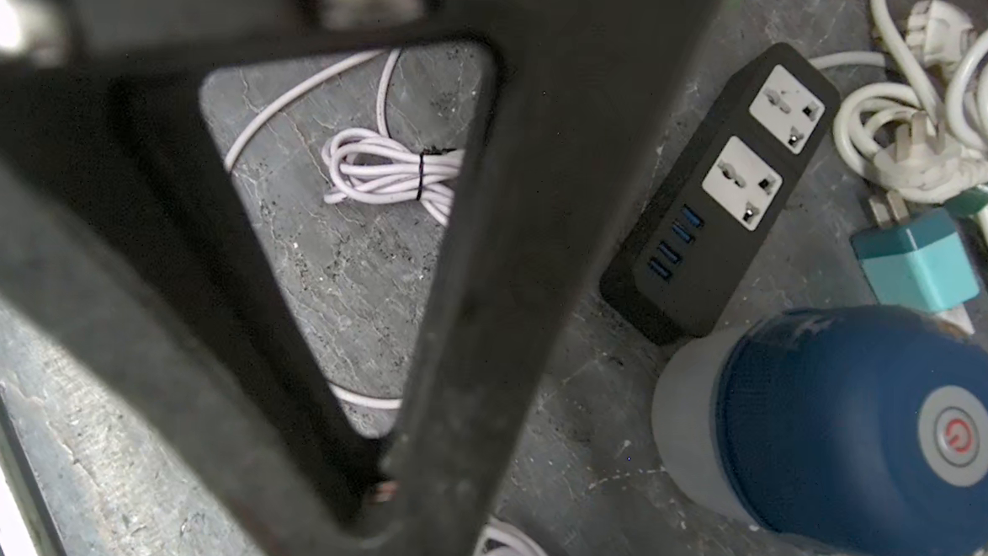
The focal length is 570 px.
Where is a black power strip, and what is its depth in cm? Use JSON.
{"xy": [719, 187], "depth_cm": 27.8}
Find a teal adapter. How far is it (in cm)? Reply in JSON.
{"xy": [913, 258], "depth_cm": 29.0}
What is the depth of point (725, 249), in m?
0.27
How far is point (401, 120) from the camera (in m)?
0.28
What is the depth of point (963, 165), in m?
0.30
